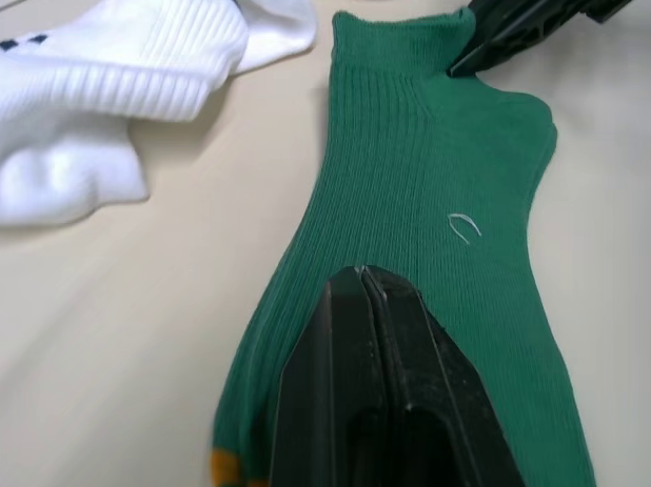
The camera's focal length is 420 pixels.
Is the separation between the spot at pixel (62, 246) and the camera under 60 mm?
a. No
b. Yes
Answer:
a
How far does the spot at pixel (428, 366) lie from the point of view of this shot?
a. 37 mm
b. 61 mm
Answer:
b
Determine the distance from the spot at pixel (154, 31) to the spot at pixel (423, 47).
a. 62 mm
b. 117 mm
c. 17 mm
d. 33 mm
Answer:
b
